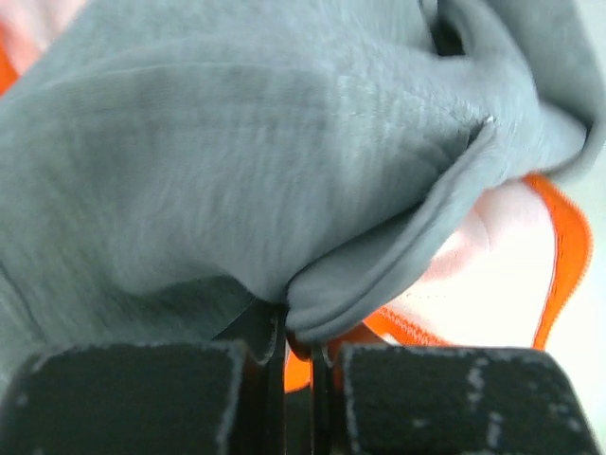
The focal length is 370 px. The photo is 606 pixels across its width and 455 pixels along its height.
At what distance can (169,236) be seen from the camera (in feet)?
0.555

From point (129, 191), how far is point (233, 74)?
7.5 cm

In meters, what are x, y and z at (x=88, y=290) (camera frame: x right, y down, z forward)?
(-0.109, 0.032, 0.184)

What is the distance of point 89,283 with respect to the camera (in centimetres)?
18.4

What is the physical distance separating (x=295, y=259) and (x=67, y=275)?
0.118m

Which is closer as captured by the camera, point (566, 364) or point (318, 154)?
point (318, 154)

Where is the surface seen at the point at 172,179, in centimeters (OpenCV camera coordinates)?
(-6.0, -2.2, 16.8)

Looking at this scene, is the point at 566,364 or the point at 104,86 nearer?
the point at 104,86

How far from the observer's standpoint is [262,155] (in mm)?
154

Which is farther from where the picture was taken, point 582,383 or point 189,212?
point 582,383

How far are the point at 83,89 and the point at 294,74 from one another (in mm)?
93

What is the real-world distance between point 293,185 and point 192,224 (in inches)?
1.93

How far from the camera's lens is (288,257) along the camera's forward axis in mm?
154

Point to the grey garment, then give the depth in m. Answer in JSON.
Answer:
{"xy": [237, 171], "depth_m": 0.157}

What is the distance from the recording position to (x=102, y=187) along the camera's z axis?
0.175m

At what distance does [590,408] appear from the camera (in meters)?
0.351

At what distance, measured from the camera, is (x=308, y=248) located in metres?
0.154

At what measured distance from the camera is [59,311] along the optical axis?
0.183m
